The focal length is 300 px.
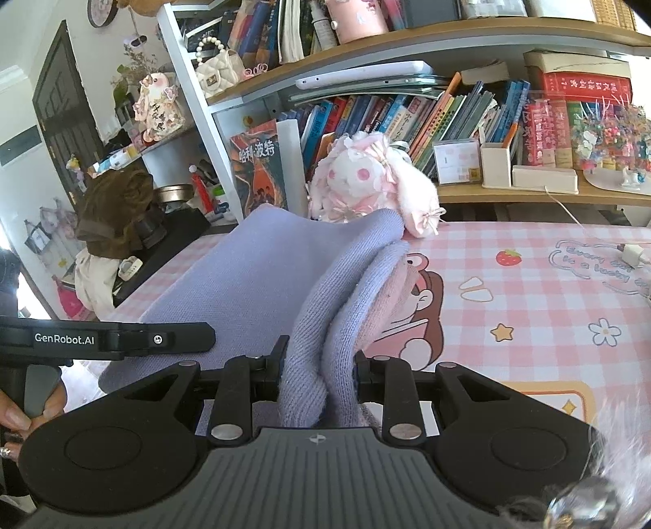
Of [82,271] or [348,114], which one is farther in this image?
[82,271]

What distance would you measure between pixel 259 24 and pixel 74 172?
6.663ft

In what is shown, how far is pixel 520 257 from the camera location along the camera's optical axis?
0.345 metres

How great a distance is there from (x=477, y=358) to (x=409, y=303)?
0.116 meters

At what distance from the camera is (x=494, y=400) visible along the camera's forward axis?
0.219ft

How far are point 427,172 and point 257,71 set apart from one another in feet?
1.260

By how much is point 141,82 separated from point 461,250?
2.669 feet

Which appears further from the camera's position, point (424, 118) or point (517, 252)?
point (424, 118)

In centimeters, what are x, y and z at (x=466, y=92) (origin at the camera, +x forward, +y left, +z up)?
(43.7, -27.9, 32.8)

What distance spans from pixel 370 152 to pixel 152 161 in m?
0.797

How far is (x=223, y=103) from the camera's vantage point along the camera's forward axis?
60.8 cm

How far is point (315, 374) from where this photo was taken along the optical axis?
0.099 meters

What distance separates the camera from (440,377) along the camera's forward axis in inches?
3.14

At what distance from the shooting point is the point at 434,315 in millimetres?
323

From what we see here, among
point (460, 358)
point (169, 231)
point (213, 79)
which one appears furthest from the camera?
point (169, 231)

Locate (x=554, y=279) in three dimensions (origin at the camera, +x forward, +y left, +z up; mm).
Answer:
(290, -296, -10)

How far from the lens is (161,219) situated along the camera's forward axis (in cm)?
79.4

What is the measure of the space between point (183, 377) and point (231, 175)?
64.4cm

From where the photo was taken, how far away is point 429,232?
0.452 m

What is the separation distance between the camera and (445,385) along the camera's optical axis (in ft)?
0.241

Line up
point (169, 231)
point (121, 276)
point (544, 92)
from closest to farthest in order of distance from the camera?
point (544, 92) < point (121, 276) < point (169, 231)

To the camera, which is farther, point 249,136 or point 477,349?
point 249,136

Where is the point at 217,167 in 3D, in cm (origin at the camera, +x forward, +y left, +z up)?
(64.9, 22.4, 24.0)
